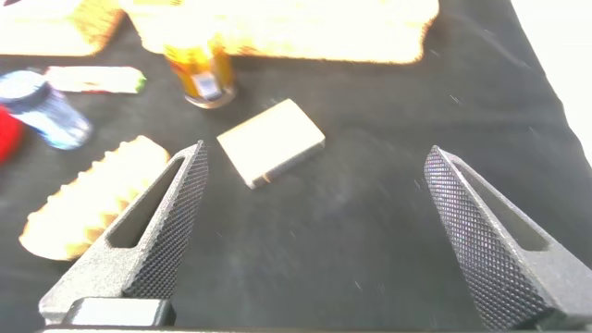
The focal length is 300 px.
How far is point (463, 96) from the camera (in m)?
0.357
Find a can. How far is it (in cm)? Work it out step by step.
Location: (198, 58)
Opposite edges: (186, 34), (221, 104)
Apparent size = sqrt((221 - 186)^2 + (104 - 34)^2) = 78 px
True size ≈ 9.0 cm
Depth = focal length * true size / apparent size = 300 * 9.0 / 78 = 34.6 cm
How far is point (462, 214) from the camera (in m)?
0.100
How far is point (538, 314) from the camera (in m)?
0.068
